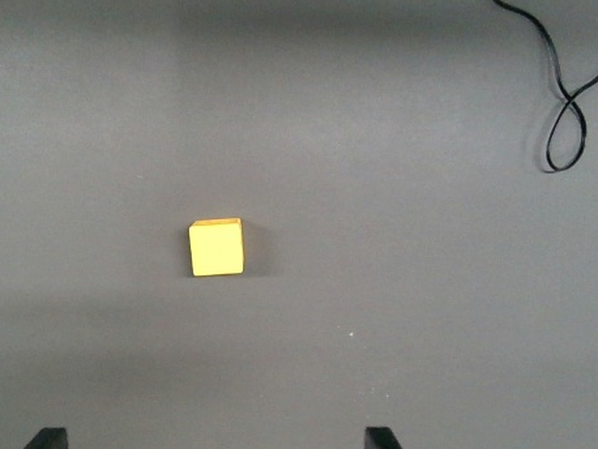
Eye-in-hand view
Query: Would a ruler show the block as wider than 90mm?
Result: Nope
